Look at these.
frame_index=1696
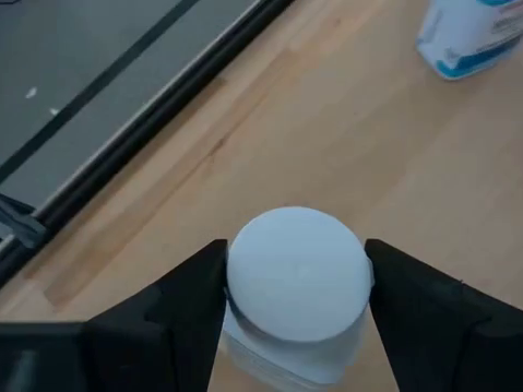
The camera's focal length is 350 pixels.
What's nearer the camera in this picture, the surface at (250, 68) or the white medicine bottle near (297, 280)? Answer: The white medicine bottle near (297, 280)
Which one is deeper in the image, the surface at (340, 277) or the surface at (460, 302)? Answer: The surface at (340, 277)
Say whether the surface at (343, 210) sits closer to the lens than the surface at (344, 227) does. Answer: No
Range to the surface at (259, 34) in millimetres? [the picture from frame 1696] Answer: 419 millimeters
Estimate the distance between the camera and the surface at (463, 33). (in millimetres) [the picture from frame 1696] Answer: 165 millimeters
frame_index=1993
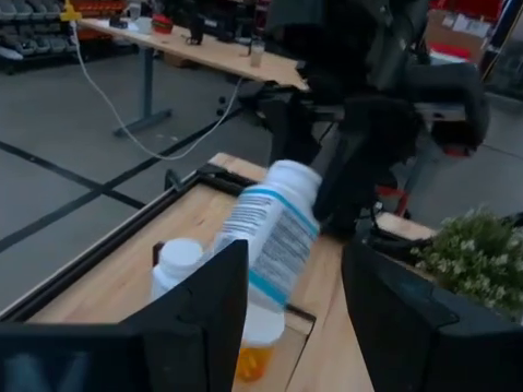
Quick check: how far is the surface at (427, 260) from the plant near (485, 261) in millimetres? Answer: 89 millimeters
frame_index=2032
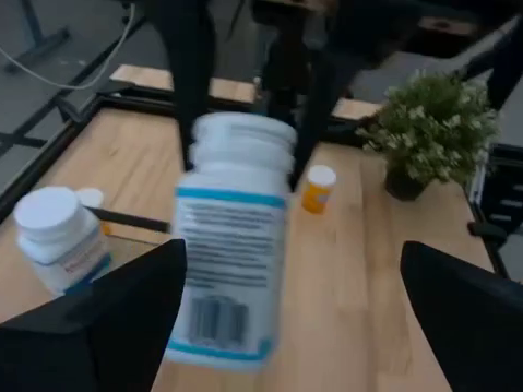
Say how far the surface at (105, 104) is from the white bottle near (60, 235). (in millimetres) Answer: 559 millimeters
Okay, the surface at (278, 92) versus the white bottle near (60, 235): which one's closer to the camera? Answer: The white bottle near (60, 235)
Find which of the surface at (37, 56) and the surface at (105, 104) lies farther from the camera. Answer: The surface at (37, 56)
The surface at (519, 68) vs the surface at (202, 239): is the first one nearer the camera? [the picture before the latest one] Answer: No
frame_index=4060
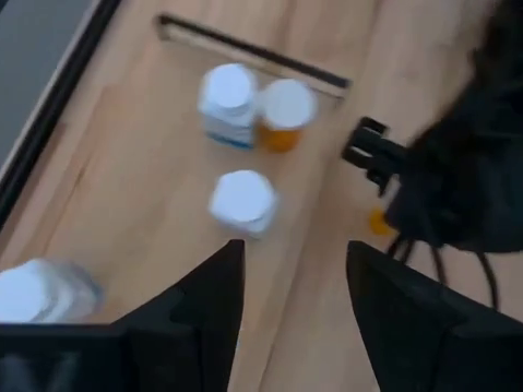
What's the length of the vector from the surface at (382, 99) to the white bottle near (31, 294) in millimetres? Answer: 501 millimeters
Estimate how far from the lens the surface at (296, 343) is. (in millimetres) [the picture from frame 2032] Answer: 421 millimeters
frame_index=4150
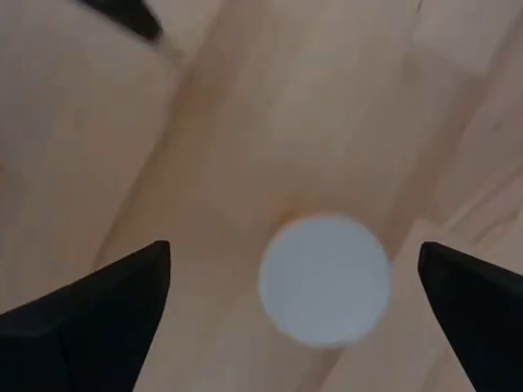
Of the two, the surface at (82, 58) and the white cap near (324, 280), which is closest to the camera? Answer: The white cap near (324, 280)
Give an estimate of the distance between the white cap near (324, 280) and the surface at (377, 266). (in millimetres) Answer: 19 millimeters
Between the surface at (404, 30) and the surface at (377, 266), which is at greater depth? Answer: The surface at (404, 30)
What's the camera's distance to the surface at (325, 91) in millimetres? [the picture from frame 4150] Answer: 187 millimeters
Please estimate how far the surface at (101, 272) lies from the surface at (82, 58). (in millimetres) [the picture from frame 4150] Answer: 151 millimeters
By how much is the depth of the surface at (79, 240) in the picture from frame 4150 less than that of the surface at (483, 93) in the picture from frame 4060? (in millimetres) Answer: 32 millimeters
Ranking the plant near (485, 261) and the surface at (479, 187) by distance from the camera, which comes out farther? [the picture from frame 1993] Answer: The surface at (479, 187)
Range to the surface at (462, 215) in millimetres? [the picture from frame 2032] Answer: 602 millimeters
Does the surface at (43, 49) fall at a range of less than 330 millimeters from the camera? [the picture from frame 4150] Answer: Yes
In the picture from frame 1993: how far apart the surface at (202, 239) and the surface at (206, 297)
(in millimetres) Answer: 650 millimeters
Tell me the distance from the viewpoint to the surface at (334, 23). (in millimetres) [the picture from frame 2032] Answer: 126 millimeters
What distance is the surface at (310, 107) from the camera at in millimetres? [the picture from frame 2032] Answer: 136 millimeters
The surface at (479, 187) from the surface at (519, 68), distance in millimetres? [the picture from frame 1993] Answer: 3207 millimeters
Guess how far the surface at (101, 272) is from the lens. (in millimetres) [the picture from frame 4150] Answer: 82 millimeters
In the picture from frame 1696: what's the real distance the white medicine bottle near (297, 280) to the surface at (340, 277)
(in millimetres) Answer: 11 millimeters
